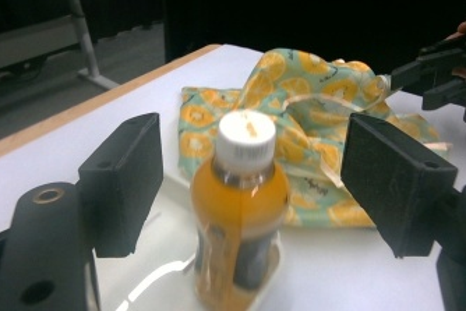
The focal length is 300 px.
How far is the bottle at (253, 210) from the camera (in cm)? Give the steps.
Physical size ≈ 5.2 cm
Edges: (194, 210), (286, 210)
Size in pixels = 286 − 194 = 92 px
Depth = focal length × physical size ÷ size in pixels = 300 × 5.2 ÷ 92 = 17.0 cm
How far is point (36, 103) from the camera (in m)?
1.67
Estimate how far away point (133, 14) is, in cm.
246.5
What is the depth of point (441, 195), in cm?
7.5
